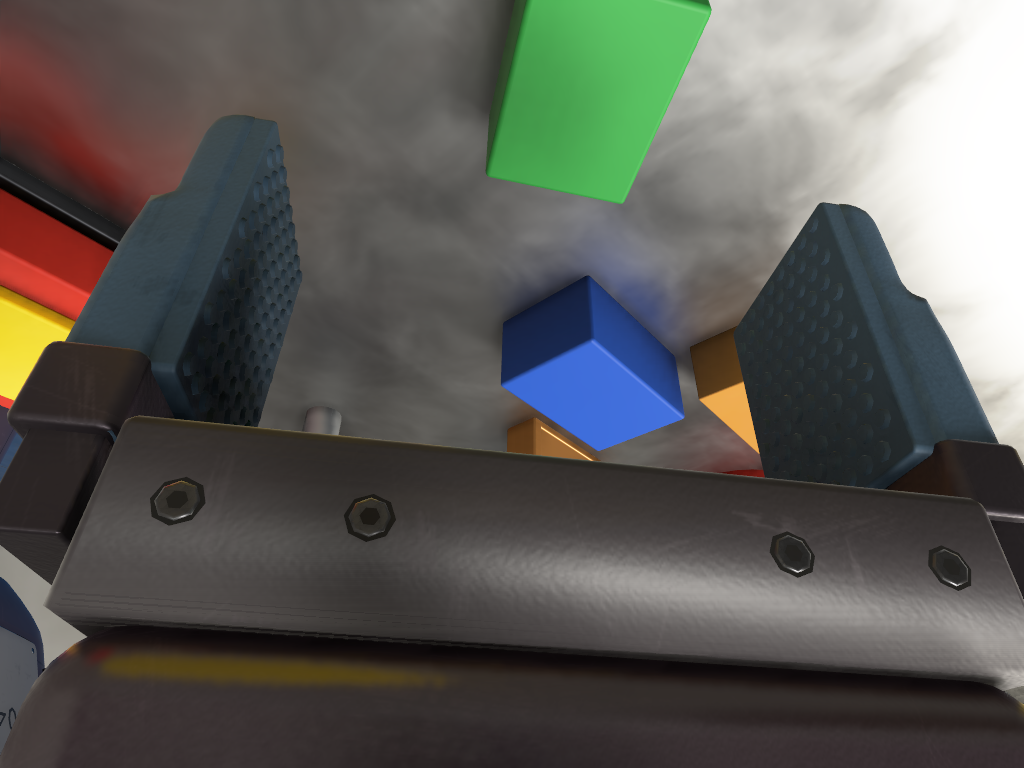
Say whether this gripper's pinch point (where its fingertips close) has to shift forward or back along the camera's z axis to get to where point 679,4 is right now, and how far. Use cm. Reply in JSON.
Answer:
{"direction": "forward", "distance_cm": 6.5}

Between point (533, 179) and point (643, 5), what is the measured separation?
0.069 metres

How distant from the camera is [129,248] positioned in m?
0.086

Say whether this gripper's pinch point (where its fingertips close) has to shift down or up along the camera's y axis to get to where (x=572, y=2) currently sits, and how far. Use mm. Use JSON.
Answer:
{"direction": "up", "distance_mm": 85}

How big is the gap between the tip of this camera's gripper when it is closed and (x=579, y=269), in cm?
21.2

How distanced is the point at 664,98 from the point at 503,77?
5.6 cm

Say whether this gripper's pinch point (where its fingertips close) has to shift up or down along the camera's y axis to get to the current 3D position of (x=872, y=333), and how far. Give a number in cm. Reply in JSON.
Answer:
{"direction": "down", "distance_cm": 2.0}

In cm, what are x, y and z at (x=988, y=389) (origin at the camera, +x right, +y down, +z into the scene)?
(30.1, 0.3, 41.4)

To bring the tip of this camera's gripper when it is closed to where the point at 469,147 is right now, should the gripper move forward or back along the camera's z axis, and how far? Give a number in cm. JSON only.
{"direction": "forward", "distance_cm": 15.1}

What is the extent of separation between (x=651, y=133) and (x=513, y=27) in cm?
5.8

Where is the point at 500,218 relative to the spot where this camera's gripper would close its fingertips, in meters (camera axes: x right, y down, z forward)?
(-0.011, -0.051, 0.182)

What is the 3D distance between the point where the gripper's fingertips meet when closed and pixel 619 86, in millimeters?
114

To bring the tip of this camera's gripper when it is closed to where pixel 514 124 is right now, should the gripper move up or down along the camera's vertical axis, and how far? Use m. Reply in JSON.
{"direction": "up", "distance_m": 0.062}

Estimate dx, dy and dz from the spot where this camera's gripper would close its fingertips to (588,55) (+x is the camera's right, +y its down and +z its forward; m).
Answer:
(0.018, -0.076, 0.077)

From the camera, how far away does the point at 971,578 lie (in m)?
0.069

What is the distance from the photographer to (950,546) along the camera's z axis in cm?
7.1

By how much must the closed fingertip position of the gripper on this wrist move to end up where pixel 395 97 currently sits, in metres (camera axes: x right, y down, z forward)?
(-0.052, -0.087, 0.133)

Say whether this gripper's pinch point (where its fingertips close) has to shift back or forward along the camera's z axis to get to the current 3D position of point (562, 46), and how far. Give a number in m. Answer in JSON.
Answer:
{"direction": "forward", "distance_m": 0.075}

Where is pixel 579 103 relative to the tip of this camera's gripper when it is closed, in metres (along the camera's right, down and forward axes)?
(0.017, -0.066, 0.091)

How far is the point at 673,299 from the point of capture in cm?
35.3
